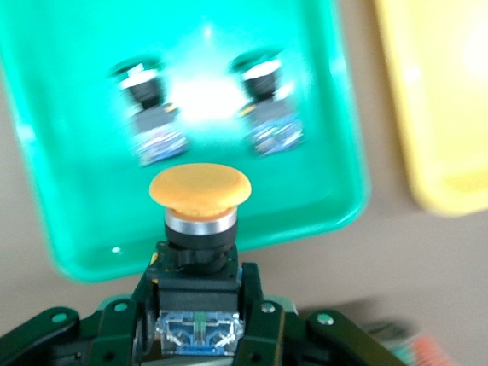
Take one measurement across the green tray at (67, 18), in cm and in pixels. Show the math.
True size ~ 25.5 cm
Opposite edges: (15, 122), (346, 63)
Size in pixels = sqrt((346 - 15)**2 + (122 - 63)**2) = 336 px
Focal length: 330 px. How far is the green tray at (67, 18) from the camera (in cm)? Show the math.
Depth = focal length * true size / size in pixels = 330 * 25.5 / 336 = 25.0 cm
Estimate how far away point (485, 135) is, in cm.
28.6
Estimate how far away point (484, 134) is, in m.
0.29
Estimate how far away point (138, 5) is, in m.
0.27
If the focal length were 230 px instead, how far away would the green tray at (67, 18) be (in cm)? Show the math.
Depth = focal length * true size / size in pixels = 230 * 25.5 / 336 = 17.5 cm
